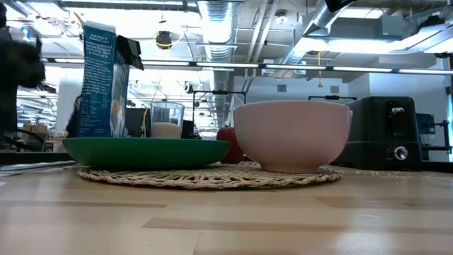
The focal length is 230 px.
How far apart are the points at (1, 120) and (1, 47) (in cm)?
9.3
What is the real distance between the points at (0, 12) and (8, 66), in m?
0.347
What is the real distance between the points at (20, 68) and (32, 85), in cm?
4.5
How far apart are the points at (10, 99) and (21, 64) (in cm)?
6.9
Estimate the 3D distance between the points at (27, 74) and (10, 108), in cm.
7.5
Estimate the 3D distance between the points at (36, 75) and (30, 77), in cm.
1.3
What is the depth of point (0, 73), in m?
0.287
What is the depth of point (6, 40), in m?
0.266
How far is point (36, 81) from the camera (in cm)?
36.8
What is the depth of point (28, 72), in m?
0.346
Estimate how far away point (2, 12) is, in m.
0.505
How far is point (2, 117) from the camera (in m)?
0.293
